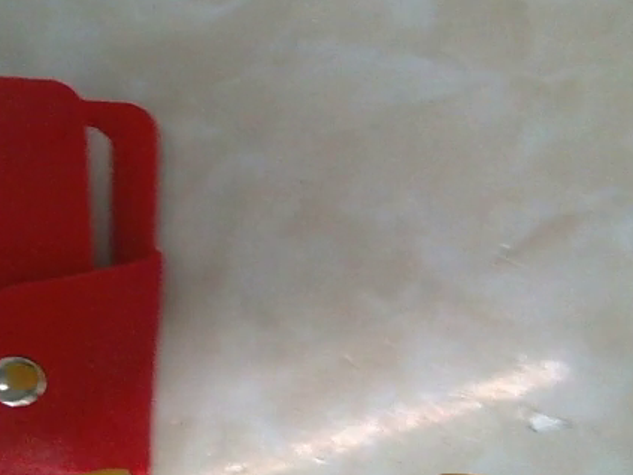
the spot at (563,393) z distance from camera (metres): 0.146
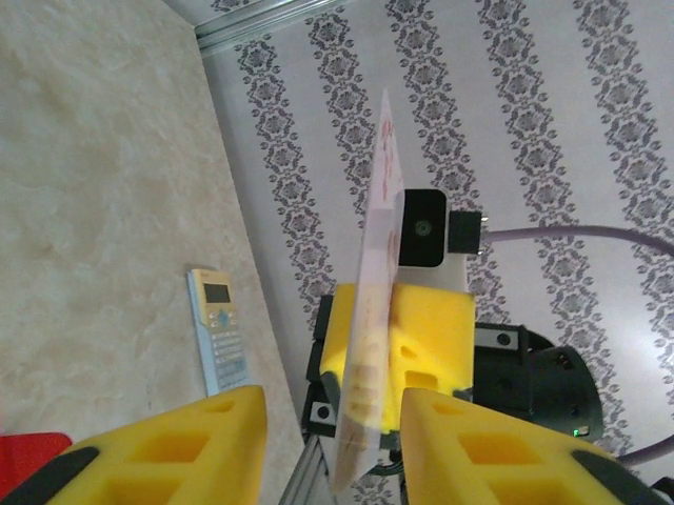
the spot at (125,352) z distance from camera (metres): 0.344
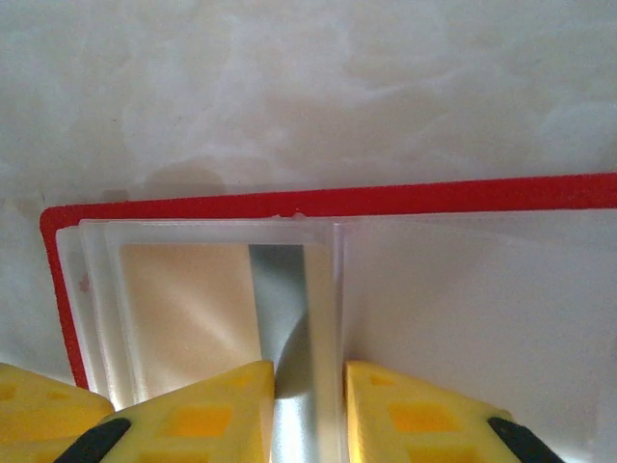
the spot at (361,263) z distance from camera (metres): 0.088
